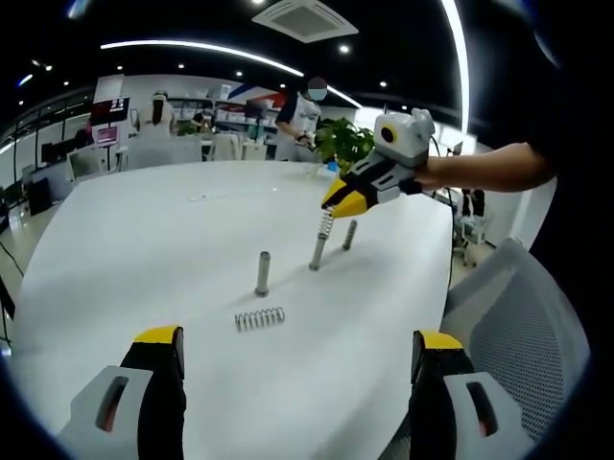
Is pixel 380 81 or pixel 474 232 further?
pixel 380 81

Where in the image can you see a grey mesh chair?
[517,316]

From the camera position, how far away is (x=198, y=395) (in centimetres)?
11.1

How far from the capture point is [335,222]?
19.59 inches

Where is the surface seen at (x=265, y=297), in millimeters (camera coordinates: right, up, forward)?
(-46, -73, 235)

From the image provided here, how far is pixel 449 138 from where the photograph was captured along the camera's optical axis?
11.279ft

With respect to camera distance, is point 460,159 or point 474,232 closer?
point 460,159

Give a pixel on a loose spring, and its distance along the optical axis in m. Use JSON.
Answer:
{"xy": [260, 319], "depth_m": 0.203}

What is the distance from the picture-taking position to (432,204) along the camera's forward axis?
1.205 metres

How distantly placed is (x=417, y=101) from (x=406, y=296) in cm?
499.6

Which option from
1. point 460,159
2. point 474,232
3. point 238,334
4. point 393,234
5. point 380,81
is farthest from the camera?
point 380,81

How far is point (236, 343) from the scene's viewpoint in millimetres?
170

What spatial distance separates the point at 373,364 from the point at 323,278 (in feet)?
0.480

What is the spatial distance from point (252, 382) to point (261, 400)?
0.059ft

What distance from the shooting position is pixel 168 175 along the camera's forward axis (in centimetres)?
64.8

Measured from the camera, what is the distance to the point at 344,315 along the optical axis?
0.756ft

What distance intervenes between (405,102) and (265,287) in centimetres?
524.6

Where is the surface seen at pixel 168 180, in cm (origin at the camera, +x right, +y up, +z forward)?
(-48.8, 20.6, 59.5)

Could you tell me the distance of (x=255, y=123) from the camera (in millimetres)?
3736

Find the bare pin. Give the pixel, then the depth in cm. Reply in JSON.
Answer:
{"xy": [262, 274], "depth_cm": 22.2}
